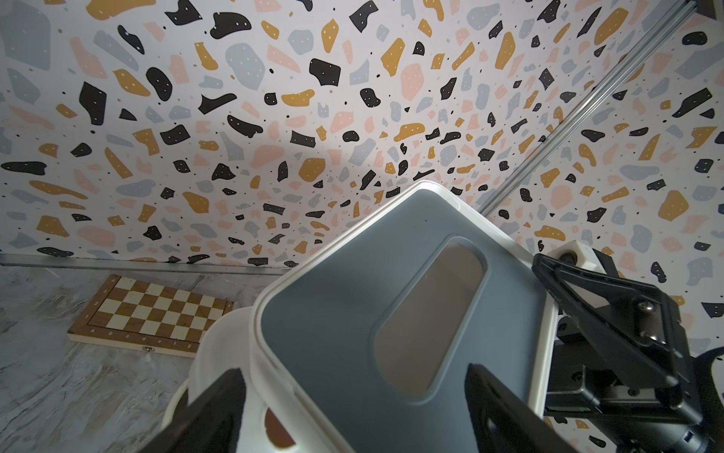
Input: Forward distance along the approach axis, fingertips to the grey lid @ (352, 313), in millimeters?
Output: 42 millimeters ahead.
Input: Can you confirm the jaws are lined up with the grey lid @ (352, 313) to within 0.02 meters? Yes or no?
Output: yes
